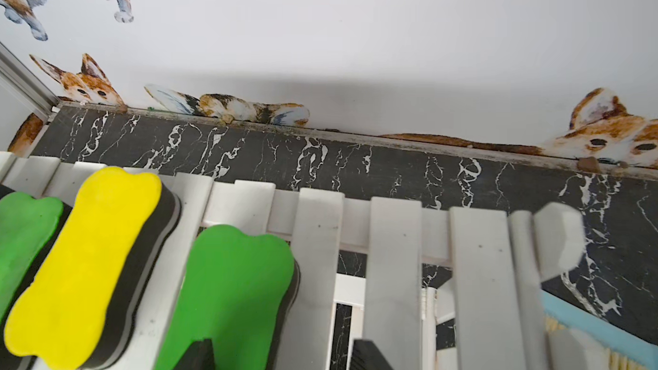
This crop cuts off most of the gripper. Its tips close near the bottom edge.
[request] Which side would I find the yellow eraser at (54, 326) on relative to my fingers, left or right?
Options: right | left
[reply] left
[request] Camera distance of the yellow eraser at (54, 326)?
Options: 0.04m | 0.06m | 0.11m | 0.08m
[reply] 0.11m
